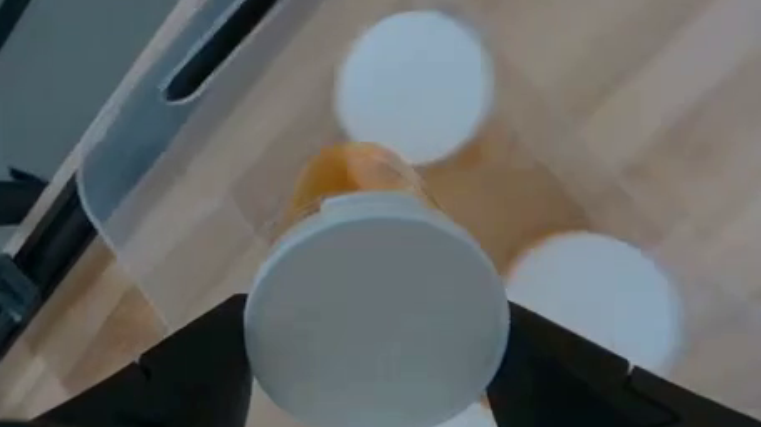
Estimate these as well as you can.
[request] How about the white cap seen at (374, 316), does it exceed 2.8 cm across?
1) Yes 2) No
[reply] 1)
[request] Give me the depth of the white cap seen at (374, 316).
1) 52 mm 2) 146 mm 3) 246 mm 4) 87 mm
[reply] 4)
